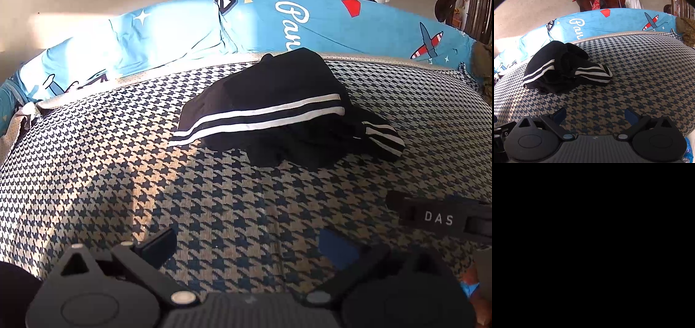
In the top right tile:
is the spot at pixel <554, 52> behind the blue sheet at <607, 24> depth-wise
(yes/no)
no

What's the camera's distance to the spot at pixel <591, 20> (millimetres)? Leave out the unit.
425

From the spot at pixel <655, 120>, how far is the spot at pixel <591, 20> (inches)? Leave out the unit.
21.4

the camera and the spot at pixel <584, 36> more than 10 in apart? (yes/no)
yes

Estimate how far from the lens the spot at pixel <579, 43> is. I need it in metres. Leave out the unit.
0.448

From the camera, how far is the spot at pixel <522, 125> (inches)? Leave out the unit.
2.5

